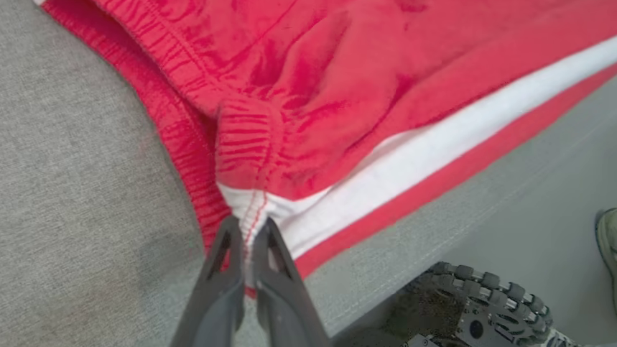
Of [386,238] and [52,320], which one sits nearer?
[52,320]

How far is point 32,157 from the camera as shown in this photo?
0.148 m

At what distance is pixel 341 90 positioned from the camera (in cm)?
15.5

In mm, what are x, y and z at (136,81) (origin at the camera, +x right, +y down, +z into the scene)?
(-87, -47, 170)

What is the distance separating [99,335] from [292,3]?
0.206 metres

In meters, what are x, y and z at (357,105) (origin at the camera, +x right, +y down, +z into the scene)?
(0.020, -0.029, 0.156)

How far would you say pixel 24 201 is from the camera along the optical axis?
145mm

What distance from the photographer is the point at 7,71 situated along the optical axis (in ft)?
0.486

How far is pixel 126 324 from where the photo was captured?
0.535 feet

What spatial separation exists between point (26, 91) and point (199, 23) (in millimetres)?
90

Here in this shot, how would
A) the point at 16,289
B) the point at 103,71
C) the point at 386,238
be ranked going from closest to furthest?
1. the point at 16,289
2. the point at 103,71
3. the point at 386,238

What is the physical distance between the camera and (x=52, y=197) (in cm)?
15.1

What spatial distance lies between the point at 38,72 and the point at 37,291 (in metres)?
0.104

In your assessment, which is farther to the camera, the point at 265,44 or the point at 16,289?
the point at 265,44

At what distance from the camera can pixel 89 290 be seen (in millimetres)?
156

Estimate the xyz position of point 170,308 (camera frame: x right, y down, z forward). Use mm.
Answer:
(-70, 70, 174)

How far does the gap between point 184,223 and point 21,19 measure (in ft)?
0.429

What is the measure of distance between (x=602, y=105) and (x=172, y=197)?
46.0 cm

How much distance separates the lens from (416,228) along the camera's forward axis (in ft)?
0.866

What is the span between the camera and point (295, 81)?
0.171 meters

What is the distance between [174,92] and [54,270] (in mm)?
102

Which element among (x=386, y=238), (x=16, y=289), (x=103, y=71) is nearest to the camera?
(x=16, y=289)
